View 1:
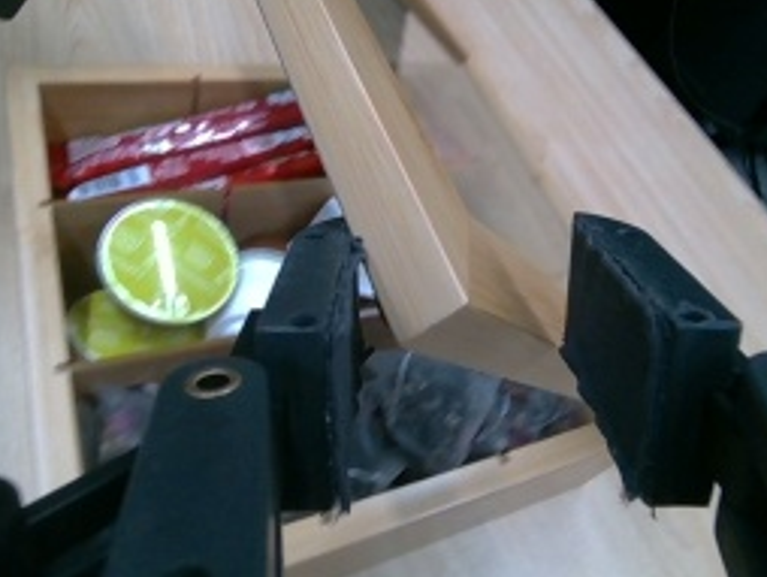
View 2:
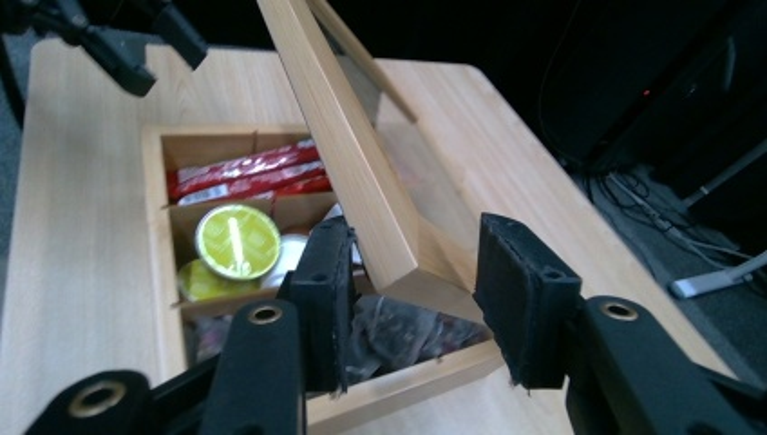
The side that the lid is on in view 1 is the left.
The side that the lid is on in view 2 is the left.
